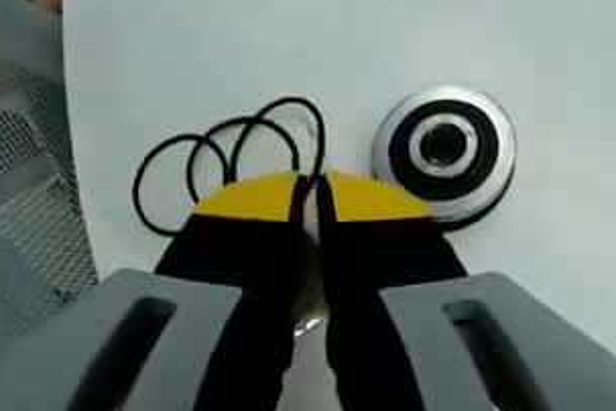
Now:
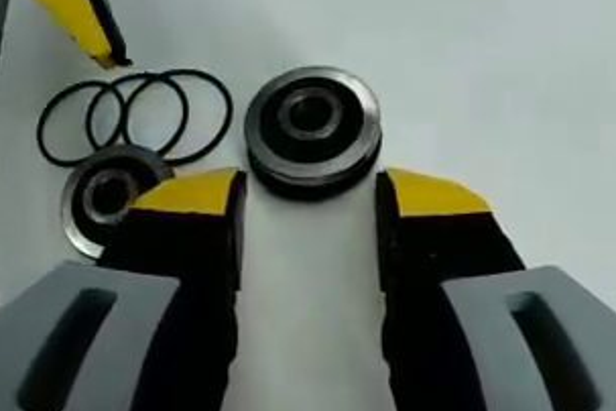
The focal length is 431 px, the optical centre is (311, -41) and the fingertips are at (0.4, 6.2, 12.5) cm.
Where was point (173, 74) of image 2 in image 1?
[268, 110]
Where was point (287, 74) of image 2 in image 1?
[409, 99]
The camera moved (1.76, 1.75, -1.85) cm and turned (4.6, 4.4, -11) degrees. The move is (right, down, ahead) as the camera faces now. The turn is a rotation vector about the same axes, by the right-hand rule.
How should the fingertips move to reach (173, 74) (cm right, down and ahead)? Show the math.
Match in image 1: (268, 110)
Lens distortion: small
Without the rotation = (268, 110) rotated by (-4.6, -4.4, 11) degrees = (200, 137)
Disparity in y = 137 − 74 = 63 px
Pixels from centre = 137 − (-41) = 178 px
Depth = (focal length × move down − pixels from centre × move ahead) / disparity = (431 × 1.75 − 178 × (-1.85)) / 63 = (754.25 − (-329.3)) / 63 = 1083.55 / 63 = 17.2 cm
Right of the camera ≈ -5.8 cm
Down from the camera ≈ 4.8 cm
Offset = (right, down, depth) − fingertips = (-5.8, 4.8, 17.2) − (0.4, 6.2, 12.5) = (-6.2, -1.4, 4.7) cm
Is that point where the fingertips would close? no
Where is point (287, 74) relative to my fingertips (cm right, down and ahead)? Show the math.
Match in image 1: (409, 99)
Lens distortion: small
Without the rotation = (409, 99) rotated by (-4.6, -4.4, 11) degrees = (345, 150)
Disparity in y = 150 − 74 = 76 px
Pixels from centre = 150 − (-41) = 191 px
Depth = (focal length × move down − pixels from centre × move ahead) / disparity = (431 × 1.75 − 191 × (-1.85)) / 76 = (754.25 − (-353.35)) / 76 = 1107.6 / 76 = 14.6 cm
Right of the camera = (x − centre x) × depth / focal length = (287 − 311) × 14.6 / 431 = -0.8 cm
Down from the camera = (y − centre y) × depth / focal length = (74 − (-41)) × 14.6 / 431 = 3.9 cm
Offset = (right, down, depth) − fingertips = (-0.8, 3.9, 14.6) − (0.4, 6.2, 12.5) = (-1.2, -2.3, 2.1) cm
Is that point where the fingertips would close? no
